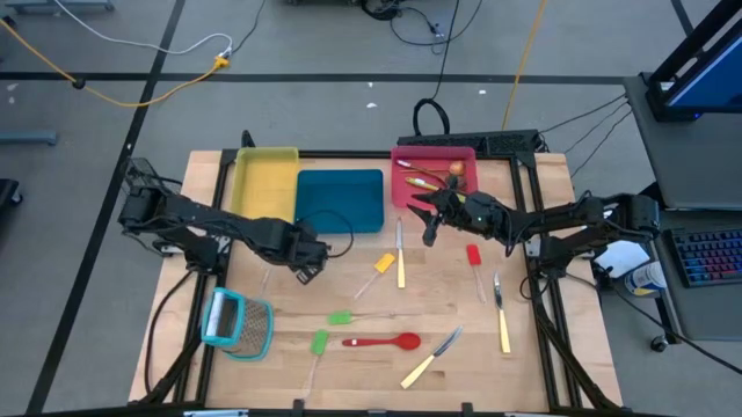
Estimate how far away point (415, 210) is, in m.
0.91
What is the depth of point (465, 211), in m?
0.87
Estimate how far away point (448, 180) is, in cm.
91.4
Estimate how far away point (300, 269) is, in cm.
89.7
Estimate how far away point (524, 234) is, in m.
0.81
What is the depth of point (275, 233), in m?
0.73
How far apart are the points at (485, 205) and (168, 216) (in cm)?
61.7
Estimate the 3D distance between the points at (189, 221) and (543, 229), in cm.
70.8
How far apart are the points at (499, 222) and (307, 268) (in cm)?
46.0
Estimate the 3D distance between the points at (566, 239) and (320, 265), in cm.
57.5
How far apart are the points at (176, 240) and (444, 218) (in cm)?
59.0
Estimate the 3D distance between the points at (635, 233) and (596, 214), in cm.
7.1
